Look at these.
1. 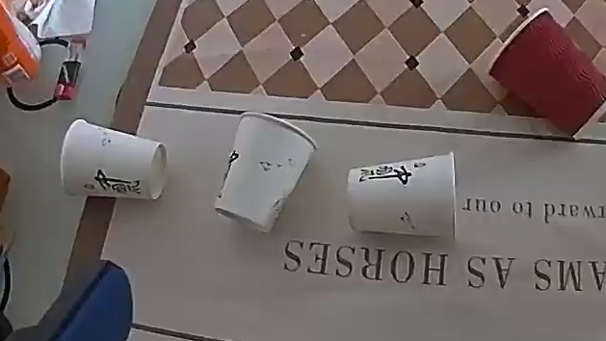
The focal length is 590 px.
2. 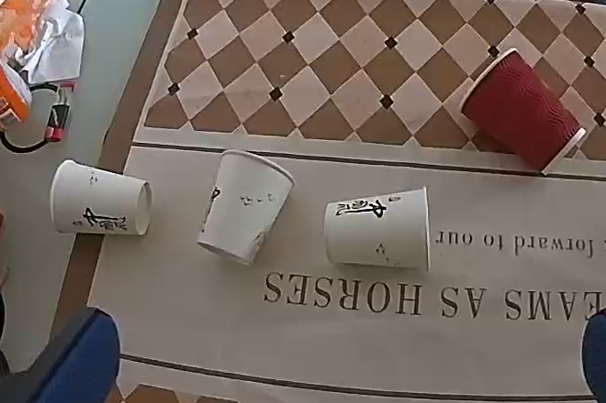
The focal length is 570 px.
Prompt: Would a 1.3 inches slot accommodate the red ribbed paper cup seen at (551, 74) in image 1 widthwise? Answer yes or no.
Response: no

